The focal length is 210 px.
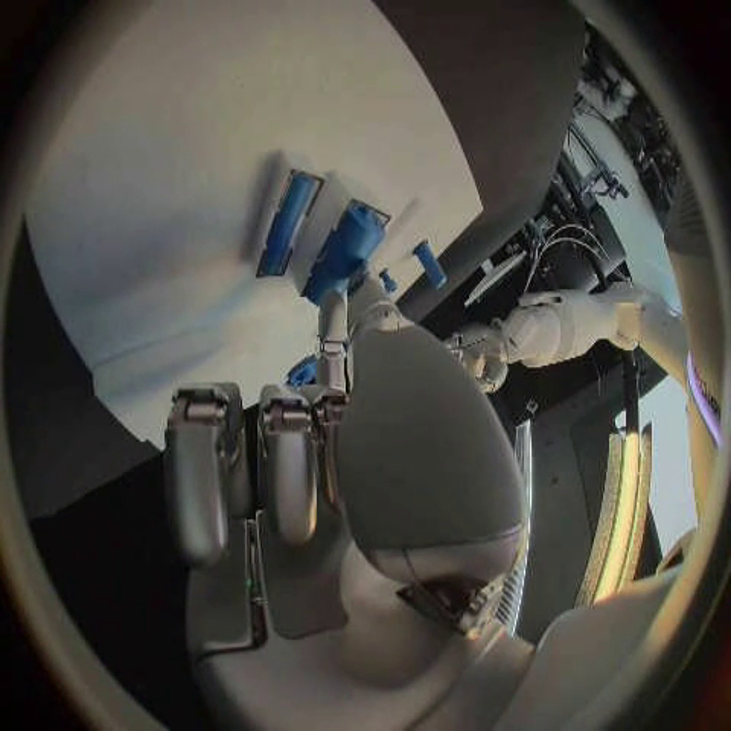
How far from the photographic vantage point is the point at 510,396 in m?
2.356

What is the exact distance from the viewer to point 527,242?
1024 millimetres

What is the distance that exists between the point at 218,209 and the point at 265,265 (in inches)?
1.49

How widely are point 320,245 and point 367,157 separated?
0.168 ft

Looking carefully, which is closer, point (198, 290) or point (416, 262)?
point (198, 290)

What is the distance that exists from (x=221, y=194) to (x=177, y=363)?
118mm

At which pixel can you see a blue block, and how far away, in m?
(344,248), 0.112 m

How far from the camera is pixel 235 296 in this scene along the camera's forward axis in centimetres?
12.2

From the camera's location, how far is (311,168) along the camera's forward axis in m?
0.084

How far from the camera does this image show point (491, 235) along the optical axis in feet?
1.171

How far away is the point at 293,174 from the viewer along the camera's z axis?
0.071 m

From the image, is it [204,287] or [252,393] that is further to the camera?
[252,393]

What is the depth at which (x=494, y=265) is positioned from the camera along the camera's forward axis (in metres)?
1.279

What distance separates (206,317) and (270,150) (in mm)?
97

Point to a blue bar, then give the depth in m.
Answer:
(291, 221), 0.092 m

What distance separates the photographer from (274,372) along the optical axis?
0.903 feet

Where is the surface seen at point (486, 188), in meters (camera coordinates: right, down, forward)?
(0.154, -0.173, 0.185)

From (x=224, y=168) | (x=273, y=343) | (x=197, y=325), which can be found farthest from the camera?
(x=273, y=343)

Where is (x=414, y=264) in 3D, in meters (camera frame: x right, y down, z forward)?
(0.075, -0.109, 0.259)
